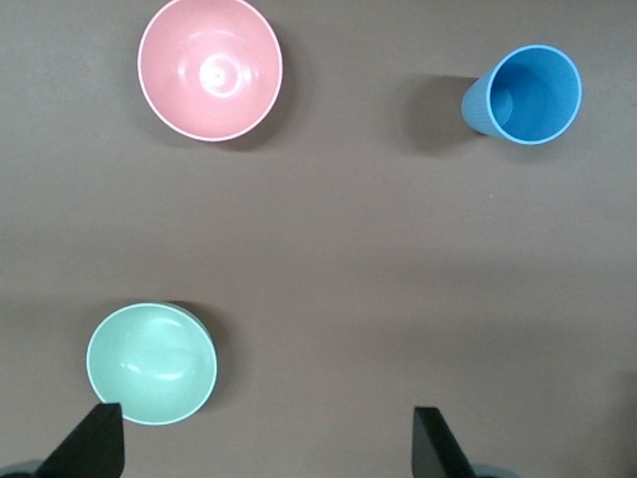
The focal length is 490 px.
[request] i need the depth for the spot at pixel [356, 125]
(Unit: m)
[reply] ~0.526 m
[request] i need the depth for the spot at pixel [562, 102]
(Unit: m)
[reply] ~0.443 m
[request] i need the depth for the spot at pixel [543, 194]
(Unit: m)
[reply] ~0.546 m
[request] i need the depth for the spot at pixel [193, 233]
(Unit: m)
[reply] ~0.538 m
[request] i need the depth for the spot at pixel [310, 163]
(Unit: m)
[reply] ~0.530 m
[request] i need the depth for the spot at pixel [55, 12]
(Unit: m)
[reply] ~0.493 m
